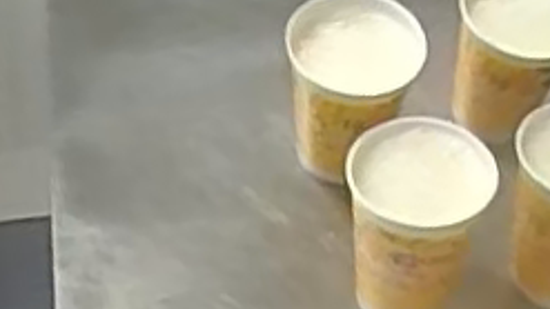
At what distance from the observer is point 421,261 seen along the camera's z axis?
642mm

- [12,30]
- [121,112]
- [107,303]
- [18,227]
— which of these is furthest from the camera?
[12,30]

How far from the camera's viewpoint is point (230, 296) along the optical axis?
713mm

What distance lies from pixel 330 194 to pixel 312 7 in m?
0.117

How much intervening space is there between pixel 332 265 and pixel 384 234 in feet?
0.319

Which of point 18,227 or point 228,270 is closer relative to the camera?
point 228,270

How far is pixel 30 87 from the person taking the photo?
150.9 centimetres

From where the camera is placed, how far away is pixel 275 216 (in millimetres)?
750

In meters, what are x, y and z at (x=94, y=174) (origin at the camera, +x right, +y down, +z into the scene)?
(-0.109, 0.012, 0.751)

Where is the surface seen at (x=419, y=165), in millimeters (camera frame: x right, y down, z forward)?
(77, 6, 662)

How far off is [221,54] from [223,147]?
3.18 inches

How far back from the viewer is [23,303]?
56.23 inches

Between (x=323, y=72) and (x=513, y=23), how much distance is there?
0.118m

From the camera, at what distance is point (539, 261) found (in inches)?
25.98

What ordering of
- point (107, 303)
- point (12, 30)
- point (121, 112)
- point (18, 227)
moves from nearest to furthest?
point (107, 303), point (121, 112), point (18, 227), point (12, 30)

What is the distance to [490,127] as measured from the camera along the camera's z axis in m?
0.750

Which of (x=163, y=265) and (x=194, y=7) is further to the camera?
(x=194, y=7)

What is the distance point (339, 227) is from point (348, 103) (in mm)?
83

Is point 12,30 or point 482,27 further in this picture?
point 12,30

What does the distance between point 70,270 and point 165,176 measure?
0.086 m

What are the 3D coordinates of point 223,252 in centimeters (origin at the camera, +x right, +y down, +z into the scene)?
(-3.0, 5.8, 73.2)

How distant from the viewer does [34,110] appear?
4.869 ft

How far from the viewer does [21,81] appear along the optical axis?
1.513 metres
